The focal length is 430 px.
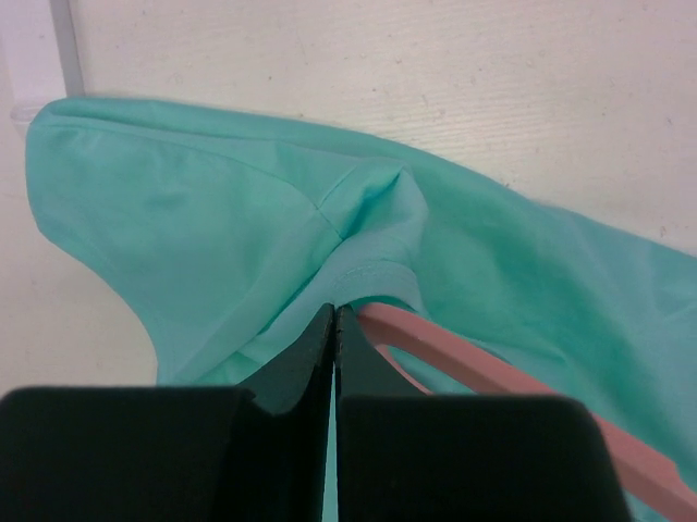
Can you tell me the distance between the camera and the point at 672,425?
235 mm

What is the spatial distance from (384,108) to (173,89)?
12.7 centimetres

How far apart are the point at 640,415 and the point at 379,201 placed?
19.3cm

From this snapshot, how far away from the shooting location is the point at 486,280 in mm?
251

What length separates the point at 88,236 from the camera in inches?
9.95

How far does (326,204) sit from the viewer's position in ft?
0.810

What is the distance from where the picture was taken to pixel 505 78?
24.9 cm

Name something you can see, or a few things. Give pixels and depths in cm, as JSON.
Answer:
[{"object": "t-shirt", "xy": [218, 218], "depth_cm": 25.1}]

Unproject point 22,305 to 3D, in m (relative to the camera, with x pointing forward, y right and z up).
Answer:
(0.272, -0.216, -0.026)

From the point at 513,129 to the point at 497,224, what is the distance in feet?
0.196

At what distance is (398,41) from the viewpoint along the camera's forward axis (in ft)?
0.810

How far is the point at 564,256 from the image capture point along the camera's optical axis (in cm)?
24.1

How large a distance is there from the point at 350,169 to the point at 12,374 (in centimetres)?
26.1

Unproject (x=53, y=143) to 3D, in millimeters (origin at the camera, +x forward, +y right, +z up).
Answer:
(241, -173, 70)

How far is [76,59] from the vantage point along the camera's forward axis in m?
0.246
